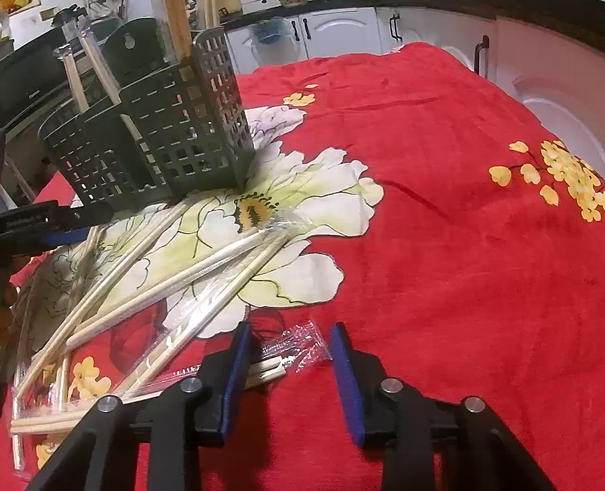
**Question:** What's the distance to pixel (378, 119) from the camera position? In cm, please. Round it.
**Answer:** 23 centimetres

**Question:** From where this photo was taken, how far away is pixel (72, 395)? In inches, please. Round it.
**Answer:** 4 inches

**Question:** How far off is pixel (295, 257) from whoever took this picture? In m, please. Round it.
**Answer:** 0.15 metres

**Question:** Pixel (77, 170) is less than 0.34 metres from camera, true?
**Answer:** yes

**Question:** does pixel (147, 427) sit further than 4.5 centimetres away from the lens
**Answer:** yes

